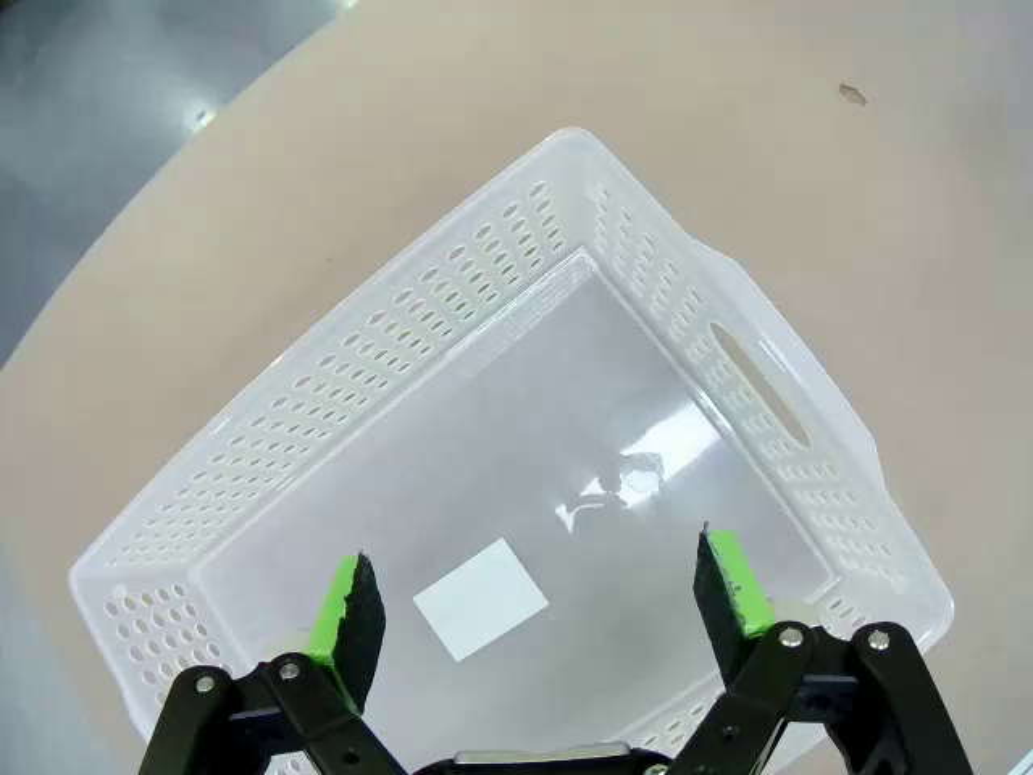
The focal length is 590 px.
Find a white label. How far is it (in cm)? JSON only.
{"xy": [480, 599], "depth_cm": 24.6}
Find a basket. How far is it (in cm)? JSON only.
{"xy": [662, 242], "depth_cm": 18.5}
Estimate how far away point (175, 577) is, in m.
0.256
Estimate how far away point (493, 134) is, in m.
0.265
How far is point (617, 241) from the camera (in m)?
0.220
